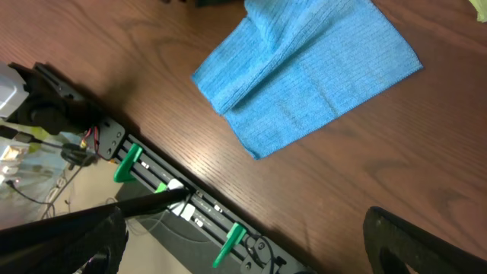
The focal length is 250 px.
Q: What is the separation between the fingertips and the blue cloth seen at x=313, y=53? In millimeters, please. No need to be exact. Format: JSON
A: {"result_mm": 372}
